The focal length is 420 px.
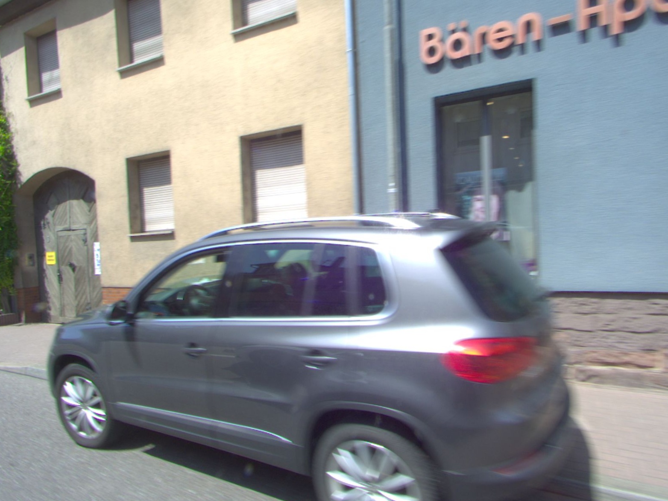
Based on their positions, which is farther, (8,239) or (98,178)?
(8,239)

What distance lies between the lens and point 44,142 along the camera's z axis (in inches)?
337

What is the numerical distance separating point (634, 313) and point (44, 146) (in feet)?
32.9

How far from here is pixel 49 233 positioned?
9.19 meters

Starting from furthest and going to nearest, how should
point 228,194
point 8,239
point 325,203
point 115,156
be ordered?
point 8,239 > point 115,156 > point 228,194 > point 325,203

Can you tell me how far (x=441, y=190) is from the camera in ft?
16.2

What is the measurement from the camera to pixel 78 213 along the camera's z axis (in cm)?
859

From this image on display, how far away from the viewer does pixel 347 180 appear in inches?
210

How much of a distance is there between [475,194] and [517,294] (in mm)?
3233

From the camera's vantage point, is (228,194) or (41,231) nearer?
(228,194)

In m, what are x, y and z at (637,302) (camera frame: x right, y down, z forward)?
(2.93, 0.48, 3.87)

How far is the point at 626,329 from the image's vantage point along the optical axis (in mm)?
3917

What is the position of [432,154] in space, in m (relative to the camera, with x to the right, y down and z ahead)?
(1.14, -1.05, 4.77)

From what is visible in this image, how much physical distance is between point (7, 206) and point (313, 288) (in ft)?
31.0

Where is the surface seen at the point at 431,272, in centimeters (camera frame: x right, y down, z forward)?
(49, 10, 205)

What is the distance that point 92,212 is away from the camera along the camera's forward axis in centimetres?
836

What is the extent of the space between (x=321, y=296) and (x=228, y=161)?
450 cm

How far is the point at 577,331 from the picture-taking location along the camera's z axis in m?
4.11

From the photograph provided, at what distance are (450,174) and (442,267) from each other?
138 inches

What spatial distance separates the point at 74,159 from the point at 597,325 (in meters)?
8.80

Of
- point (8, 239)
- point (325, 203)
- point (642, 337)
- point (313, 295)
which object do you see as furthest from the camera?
point (8, 239)

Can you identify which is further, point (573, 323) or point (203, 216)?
point (203, 216)

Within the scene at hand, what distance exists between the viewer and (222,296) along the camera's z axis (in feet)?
8.66
